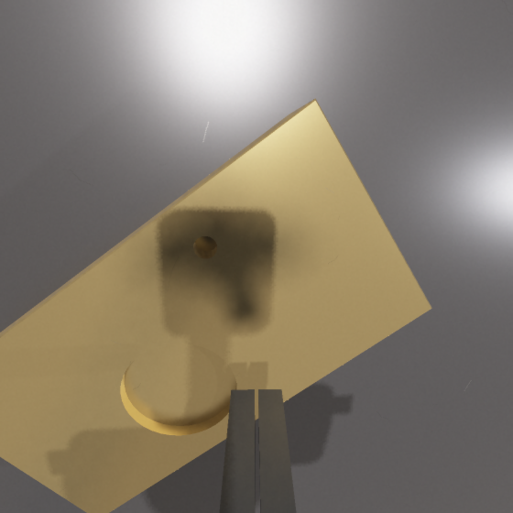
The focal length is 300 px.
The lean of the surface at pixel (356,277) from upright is 90°.
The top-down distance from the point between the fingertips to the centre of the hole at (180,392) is 3.2 cm.
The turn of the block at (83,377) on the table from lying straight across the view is 35°.
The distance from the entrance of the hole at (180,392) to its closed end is 0.5 cm.
